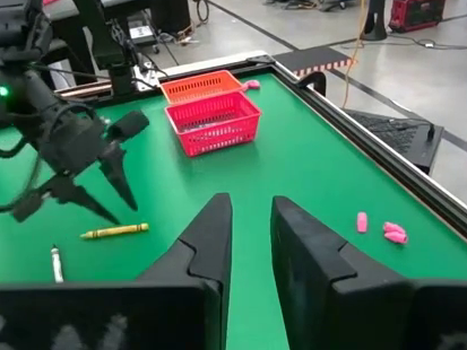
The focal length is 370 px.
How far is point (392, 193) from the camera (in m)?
0.511
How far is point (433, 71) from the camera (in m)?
2.682
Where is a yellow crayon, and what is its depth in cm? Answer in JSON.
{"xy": [101, 233], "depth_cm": 49.8}
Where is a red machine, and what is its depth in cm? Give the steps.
Position in the image: (417, 8)
Opposite edges: (392, 12), (444, 5)
Span in pixels = √((444 - 392)² + (12 - 5)²) = 52 px
Physical span ≈ 50.0 cm
Depth = focal length · physical span / span in pixels = 370 · 50.0 / 52 = 355.8 cm
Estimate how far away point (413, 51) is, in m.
3.035
